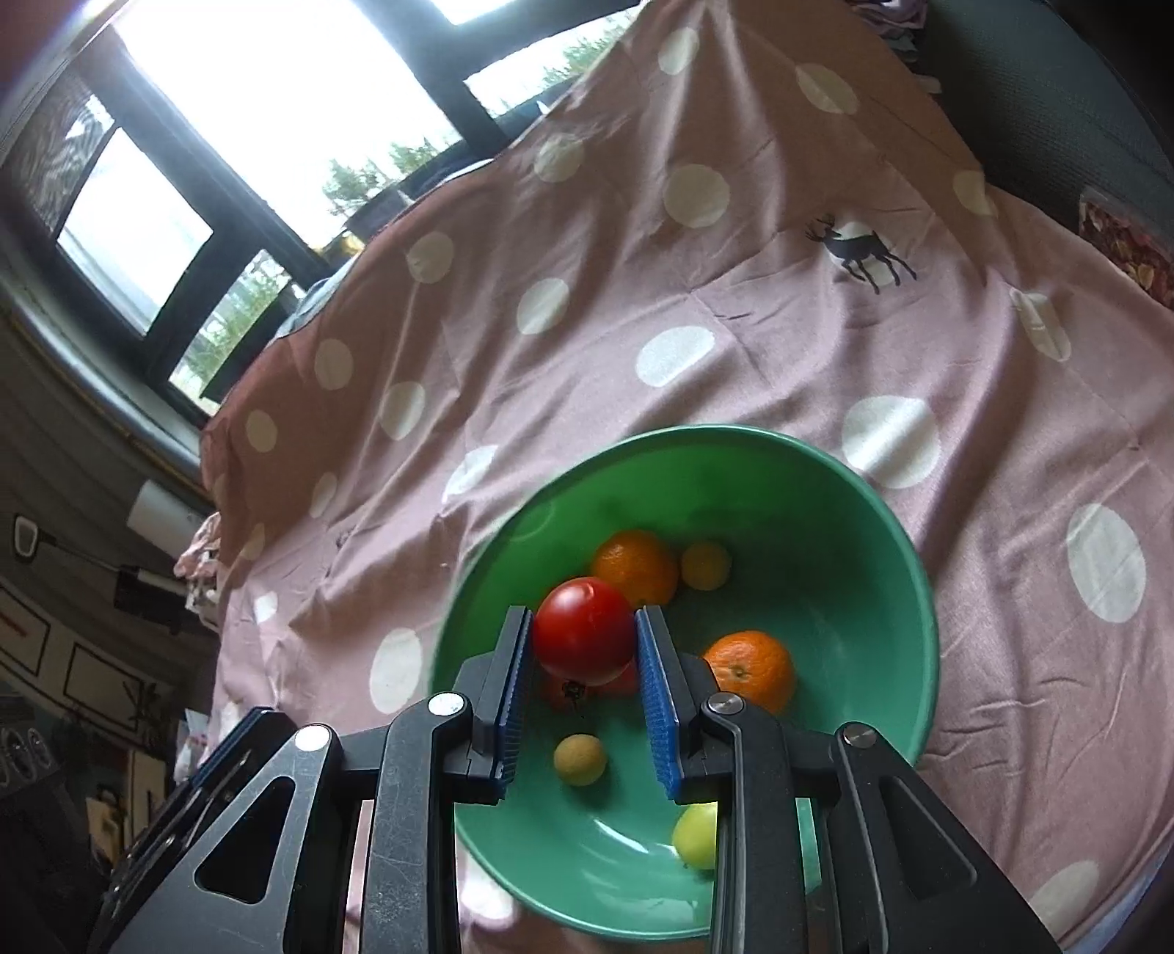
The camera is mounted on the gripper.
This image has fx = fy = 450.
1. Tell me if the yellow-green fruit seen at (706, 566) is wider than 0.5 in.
yes
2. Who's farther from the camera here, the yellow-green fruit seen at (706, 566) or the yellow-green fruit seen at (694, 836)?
Farther: the yellow-green fruit seen at (706, 566)
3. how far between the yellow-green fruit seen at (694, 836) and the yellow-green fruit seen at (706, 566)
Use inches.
Looks like 5.1 in.
